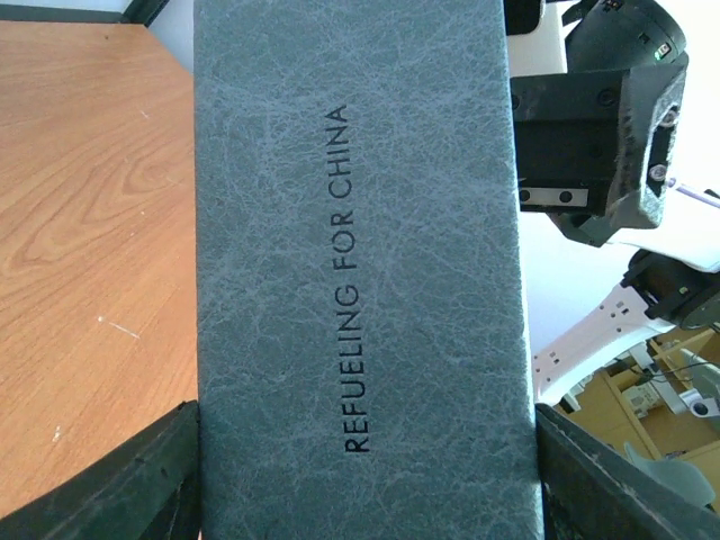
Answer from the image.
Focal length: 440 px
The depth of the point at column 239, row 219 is 0.091 m.
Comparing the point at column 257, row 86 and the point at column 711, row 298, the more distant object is the point at column 711, row 298.
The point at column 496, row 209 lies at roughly 0.084 m from the camera.
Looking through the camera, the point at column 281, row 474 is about 0.084 m away.
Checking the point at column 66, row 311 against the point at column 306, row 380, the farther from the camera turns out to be the point at column 66, row 311.
